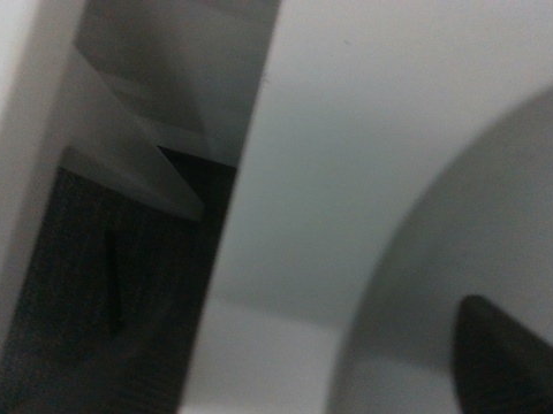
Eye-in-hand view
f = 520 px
Prompt: Could you estimate how far the surface at <332, 317> is from the camera? [cm] No need to be exact.
Response: 13

Prompt: For my depth test, please say which of the surface at <295, 286> and the surface at <21, 261> is the farther object.
Response: surface at <21, 261>

Prompt: Could you estimate how far the surface at <404, 217> is from the camera? [cm] No need to be exact.
Response: 14

Prompt: Depth estimate for the surface at <236, 390>, please. [cm] No need to be exact.
Response: 13

Prompt: Give me the depth of the surface at <348, 227>. [cm] No need to be exact.
Response: 13

Prompt: What is the Euclidean distance between the surface at <404, 217> and the surface at <21, 261>? [cm] No need to be exact.
Response: 11

